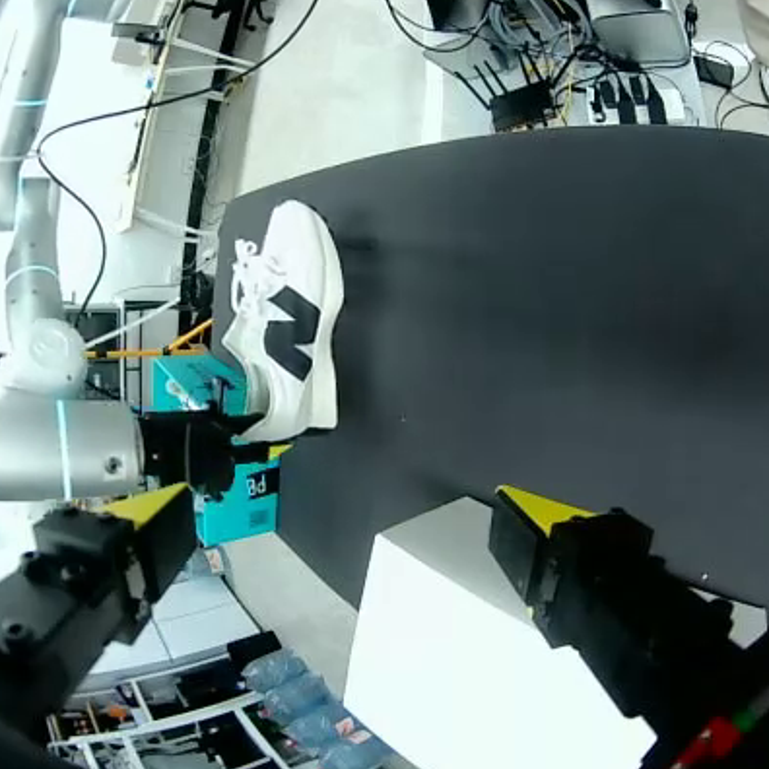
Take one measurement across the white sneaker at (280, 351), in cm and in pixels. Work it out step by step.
Real size ≈ 28.4 cm
Edges: (276, 439), (288, 198)
Apparent size = √((288 - 276)² + (439 - 198)²) = 241 px
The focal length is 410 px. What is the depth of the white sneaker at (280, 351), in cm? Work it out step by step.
Distance from the camera = focal length × real size / apparent size = 410 × 28.4 / 241 = 48.3 cm
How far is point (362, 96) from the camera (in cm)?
171.7
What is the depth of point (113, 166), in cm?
276.1
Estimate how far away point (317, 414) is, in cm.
48.5
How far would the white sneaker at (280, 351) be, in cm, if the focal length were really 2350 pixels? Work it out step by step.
Distance from the camera = focal length × real size / apparent size = 2350 × 28.4 / 241 = 276.9 cm
